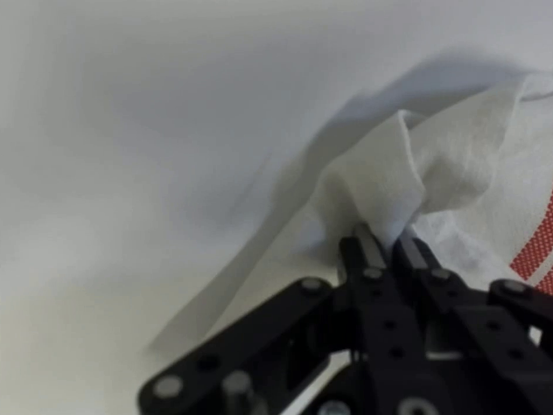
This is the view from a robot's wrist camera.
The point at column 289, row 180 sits 7 inches from the camera.
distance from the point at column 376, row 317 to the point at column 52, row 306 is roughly 6 inches
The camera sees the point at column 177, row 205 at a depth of 7 inches.
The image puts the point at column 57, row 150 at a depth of 6 inches.
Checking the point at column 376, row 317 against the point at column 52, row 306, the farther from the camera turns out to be the point at column 52, row 306.
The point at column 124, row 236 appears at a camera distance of 7 inches.
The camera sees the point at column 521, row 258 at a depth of 7 inches.
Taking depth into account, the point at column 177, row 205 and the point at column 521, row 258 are 6 inches apart.
